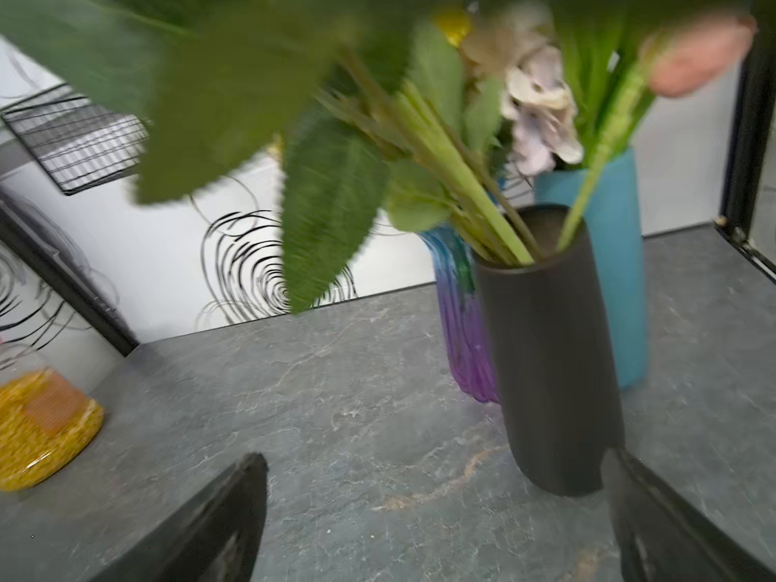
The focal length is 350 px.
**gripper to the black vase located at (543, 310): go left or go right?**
right

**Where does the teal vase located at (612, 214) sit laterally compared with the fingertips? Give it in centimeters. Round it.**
13 right

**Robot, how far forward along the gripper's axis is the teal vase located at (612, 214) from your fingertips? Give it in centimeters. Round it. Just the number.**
18

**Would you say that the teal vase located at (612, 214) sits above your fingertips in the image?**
yes

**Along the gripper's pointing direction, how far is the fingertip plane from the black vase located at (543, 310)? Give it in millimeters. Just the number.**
107

